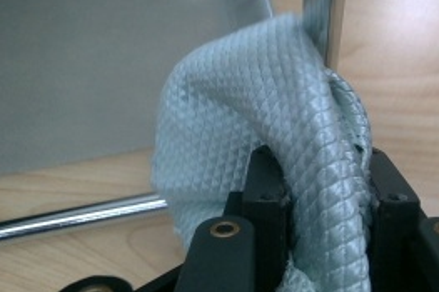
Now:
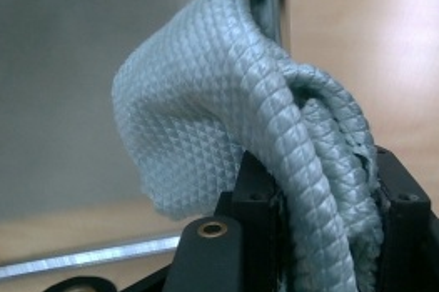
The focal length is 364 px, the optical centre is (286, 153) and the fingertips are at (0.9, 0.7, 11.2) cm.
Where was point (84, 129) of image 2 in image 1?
[78, 75]
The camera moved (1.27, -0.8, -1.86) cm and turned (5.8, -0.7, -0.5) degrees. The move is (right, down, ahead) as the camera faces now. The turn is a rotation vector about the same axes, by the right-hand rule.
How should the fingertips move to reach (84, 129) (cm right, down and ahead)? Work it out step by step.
In image 1: (78, 75)
Lens distortion: small
Without the rotation = (78, 75) rotated by (-5.8, 0.7, 0.5) degrees = (88, 112)
Disparity in y = 112 − 129 = -17 px
Pixels from centre = 112 − 153 = -41 px
Depth = (focal length × move down − pixels from centre × move ahead) / disparity = (364 × (-0.8) − (-41) × (-1.86)) / (-17) = (-291.2 − 76.26) / (-17) = -367.46 / (-17) = 21.6 cm
Right of the camera = (x − centre x) × depth / focal length = (84 − 286) × 21.6 / 364 = -12.0 cm
Down from the camera = (y − centre y) × depth / focal length = (129 − 153) × 21.6 / 364 = -1.4 cm
Offset = (right, down, depth) − fingertips = (-12.0, -1.4, 21.6) − (0.9, 0.7, 11.2) = (-12.9, -2.1, 10.4) cm
Is that point where the fingertips would close? no
